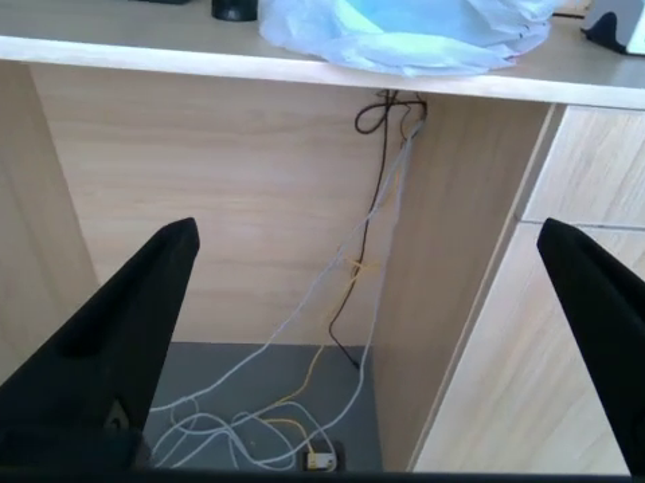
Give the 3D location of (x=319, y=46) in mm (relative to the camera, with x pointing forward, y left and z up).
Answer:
(353, 3, 156)

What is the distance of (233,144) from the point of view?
0.906 metres

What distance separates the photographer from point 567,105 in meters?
0.388

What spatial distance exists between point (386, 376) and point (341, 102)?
63.3 cm

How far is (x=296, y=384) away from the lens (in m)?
1.167

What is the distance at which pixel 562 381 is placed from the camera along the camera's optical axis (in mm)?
647

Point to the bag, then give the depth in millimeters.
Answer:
(407, 31), 344 millimeters

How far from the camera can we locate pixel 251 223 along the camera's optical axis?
3.344ft

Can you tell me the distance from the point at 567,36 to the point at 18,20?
2.002ft

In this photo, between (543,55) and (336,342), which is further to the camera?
(336,342)

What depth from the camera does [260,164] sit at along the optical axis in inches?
36.71

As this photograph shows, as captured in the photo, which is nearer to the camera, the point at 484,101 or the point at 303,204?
the point at 484,101

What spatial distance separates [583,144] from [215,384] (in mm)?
1045

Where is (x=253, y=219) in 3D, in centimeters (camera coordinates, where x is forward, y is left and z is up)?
(101.4, 16.0, 4.7)

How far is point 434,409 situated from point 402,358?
8.05 inches

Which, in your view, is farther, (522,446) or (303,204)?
(303,204)

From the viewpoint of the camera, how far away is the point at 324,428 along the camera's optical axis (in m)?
1.091

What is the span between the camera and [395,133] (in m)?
0.870
